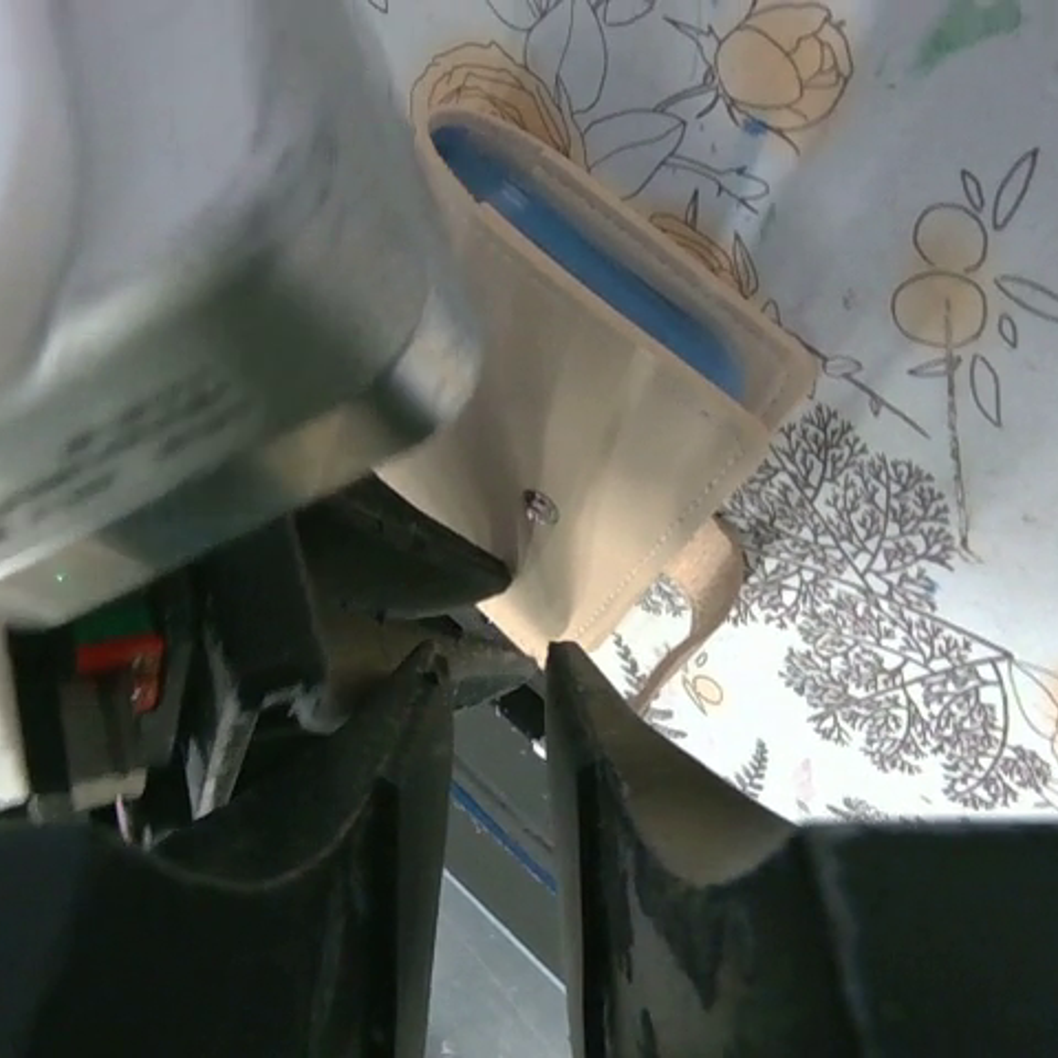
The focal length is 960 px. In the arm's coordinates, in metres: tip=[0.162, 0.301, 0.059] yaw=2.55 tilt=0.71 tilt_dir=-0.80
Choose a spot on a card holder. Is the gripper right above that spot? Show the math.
Card holder: at (600, 446)
Spot straight below the gripper: (633, 534)
Gap right in the picture ≈ -0.008 m
Gap up in the picture ≈ 0.016 m
Picture right, in the arm's axes = (cos(yaw), sin(yaw)) = (cos(2.55), sin(2.55)) = (-0.830, 0.558)
Picture up, in the arm's axes = (-sin(yaw), cos(yaw)) = (-0.558, -0.830)
Move = gap right × picture right + gap up × picture up = -0.008 × (-0.830, 0.558) + 0.016 × (-0.558, -0.830) = (-0.002, -0.018) m
New position = tip + move = (0.162, 0.301) + (-0.002, -0.018) = (0.160, 0.283) m
Length of the move = √((-0.002)² + (-0.018)²) = 0.018 m
Lined up (within 0.02 m)? 0.018 < 0.02, so yes
